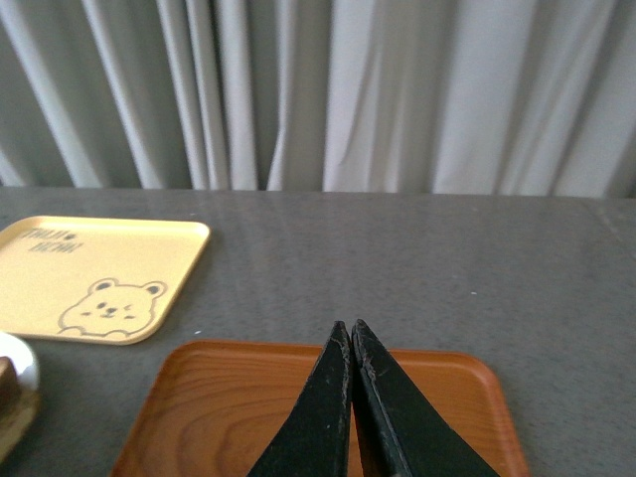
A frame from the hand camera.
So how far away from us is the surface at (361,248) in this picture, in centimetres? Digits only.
53.4
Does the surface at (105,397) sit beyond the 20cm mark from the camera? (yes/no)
yes
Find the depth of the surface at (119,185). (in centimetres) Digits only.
72.8
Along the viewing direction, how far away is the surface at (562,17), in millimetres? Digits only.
485
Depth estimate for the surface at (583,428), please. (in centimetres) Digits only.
32.1
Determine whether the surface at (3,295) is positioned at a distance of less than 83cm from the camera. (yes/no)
yes
